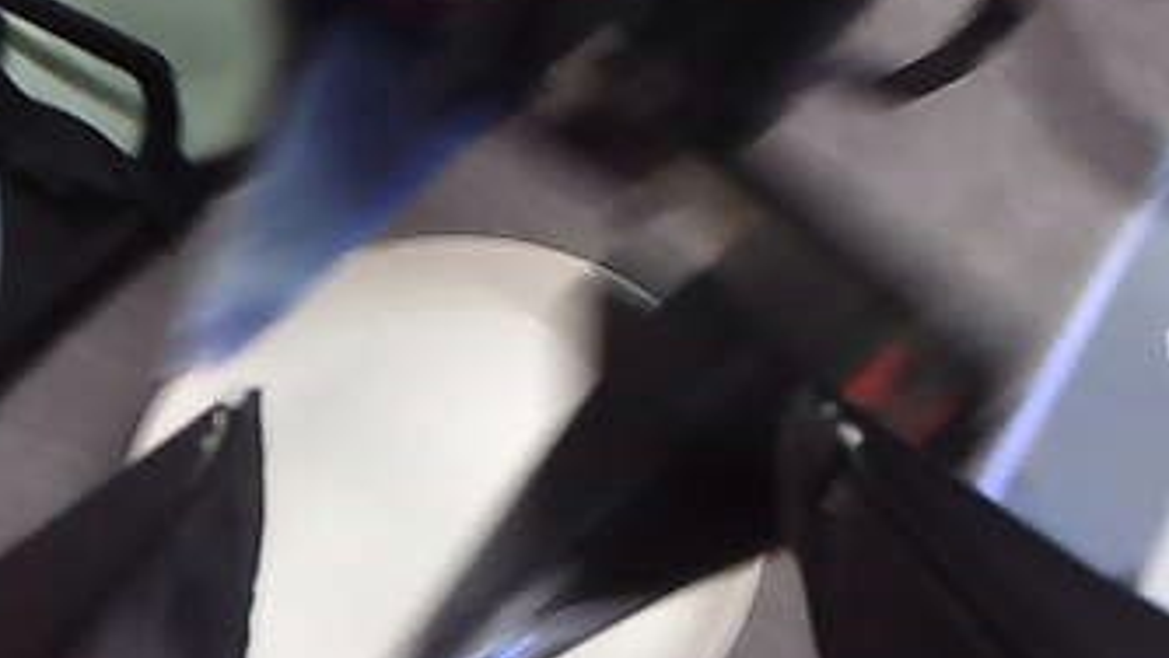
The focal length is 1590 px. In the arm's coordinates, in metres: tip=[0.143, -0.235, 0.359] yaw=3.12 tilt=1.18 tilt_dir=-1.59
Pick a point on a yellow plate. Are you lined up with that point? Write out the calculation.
Yellow plate: at (435, 484)
Spot straight below the gripper: below the picture
Error right in the picture ≈ -0.035 m
Error up in the picture ≈ 0.223 m
Picture right, in the arm's axes = (cos(yaw), sin(yaw)) = (cos(3.12), sin(3.12)) = (-1.000, 0.022)
Picture up, in the arm's axes = (-sin(yaw), cos(yaw)) = (-0.022, -1.000)
Move = error right × picture right + error up × picture up = -0.035 × (-1.000, 0.022) + 0.223 × (-0.022, -1.000) = (0.030, -0.224) m
New position = tip + move = (0.143, -0.235) + (0.030, -0.224) = (0.173, -0.459) m
Length of the move = √(0.030² + (-0.224)²) = 0.226 m
Lined up (within 0.02 m)? 0.226 ≥ 0.02, so no
